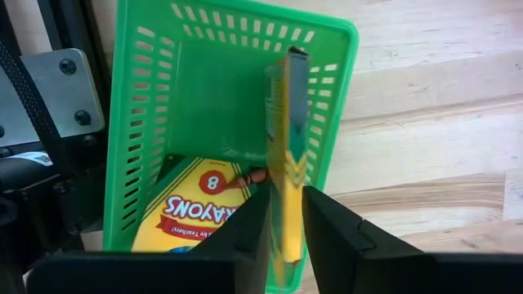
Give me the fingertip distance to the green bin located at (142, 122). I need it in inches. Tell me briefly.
Looks like 3.7 inches.
